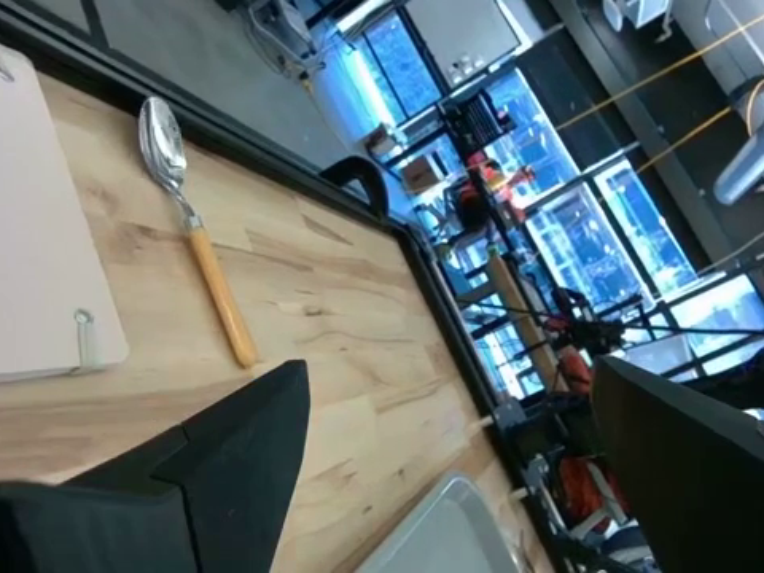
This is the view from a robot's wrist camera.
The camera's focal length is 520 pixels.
### After a pan to centre the orange handle that goes twice as far as needed, on which side of centre does the orange handle end up, right or left?
right

### Would rotating the camera to the right push the orange handle further from the centre of view?
yes

